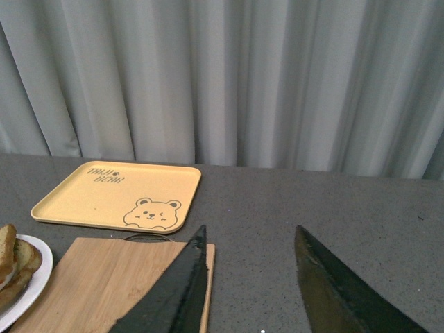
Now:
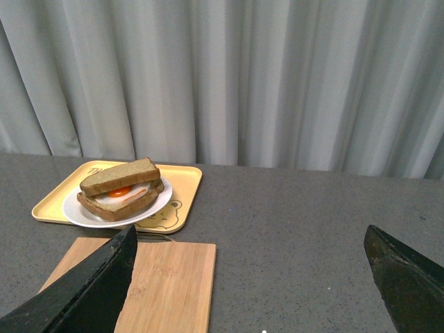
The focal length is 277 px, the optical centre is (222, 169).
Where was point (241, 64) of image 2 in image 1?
[240, 64]
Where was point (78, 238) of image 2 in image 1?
[77, 238]
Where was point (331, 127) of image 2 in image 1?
[329, 128]
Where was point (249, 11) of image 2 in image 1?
[248, 12]
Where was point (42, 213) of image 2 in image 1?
[41, 213]
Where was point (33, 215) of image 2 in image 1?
[32, 215]
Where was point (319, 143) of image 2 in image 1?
[318, 144]
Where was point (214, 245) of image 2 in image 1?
[212, 245]
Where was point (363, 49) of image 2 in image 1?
[362, 50]
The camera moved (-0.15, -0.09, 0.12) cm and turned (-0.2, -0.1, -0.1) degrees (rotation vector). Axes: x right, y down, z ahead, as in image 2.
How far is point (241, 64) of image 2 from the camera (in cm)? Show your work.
In image 1: (240, 64)
Lens distortion: small
With the camera's turn undone = (240, 64) rotated by (0.2, 0.1, 0.1) degrees = (241, 63)
Shift in y = 63 - 64 = -1 px, too small to triangulate
Depth by eye ≈ 62.7 cm
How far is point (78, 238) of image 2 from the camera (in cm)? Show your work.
In image 1: (77, 238)
Lens distortion: small
With the camera's turn undone = (77, 238) rotated by (0.2, 0.1, 0.1) degrees = (78, 237)
Shift in y = 237 - 238 = -1 px, too small to triangulate
Depth by eye ≈ 47.6 cm
